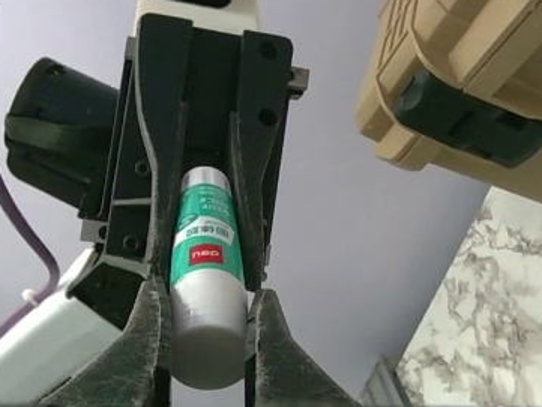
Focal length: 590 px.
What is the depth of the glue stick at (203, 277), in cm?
13.9
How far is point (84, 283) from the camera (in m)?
0.36
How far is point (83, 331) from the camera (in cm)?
39.3
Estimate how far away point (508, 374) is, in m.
0.53
